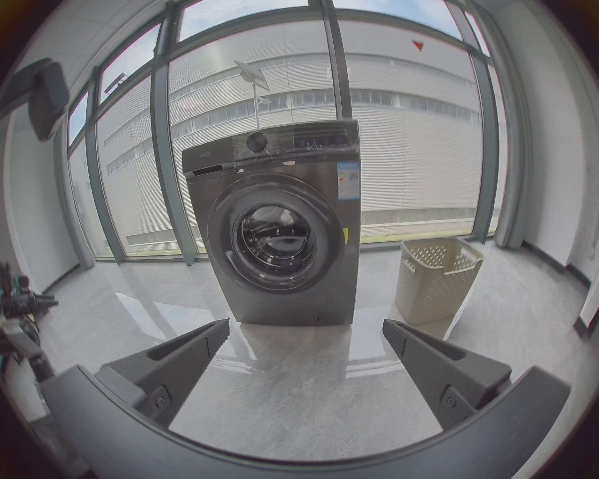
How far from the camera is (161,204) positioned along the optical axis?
51.49 inches

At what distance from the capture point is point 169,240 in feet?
4.859

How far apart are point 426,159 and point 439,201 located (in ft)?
1.316

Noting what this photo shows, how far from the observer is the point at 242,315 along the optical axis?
29.45 inches

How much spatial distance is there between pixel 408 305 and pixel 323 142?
0.762 m

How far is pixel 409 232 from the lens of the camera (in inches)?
51.79

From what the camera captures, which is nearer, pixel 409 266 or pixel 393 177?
pixel 409 266

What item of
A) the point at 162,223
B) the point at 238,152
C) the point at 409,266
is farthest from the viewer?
the point at 162,223

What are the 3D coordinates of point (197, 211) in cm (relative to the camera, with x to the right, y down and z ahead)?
(-37.6, -10.2, 54.4)

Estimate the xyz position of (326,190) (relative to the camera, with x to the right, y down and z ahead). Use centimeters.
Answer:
(8.0, -14.6, 47.7)

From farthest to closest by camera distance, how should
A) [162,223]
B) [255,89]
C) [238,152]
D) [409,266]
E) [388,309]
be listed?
[162,223] → [255,89] → [388,309] → [409,266] → [238,152]

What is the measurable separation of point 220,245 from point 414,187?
4.649ft

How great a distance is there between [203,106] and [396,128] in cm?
151.7

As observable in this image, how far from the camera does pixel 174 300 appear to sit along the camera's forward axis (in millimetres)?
968

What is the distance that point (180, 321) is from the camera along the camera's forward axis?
0.793m

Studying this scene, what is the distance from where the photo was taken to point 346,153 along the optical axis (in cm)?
42.3

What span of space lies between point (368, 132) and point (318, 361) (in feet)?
4.582

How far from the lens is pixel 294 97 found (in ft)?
3.143

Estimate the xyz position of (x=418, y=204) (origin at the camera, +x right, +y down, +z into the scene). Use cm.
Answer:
(101.5, -29.4, 119.5)

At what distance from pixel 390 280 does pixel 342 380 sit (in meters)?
0.694

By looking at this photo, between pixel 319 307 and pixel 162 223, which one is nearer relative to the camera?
pixel 319 307

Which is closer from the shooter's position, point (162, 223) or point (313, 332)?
point (313, 332)

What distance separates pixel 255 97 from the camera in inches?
37.66
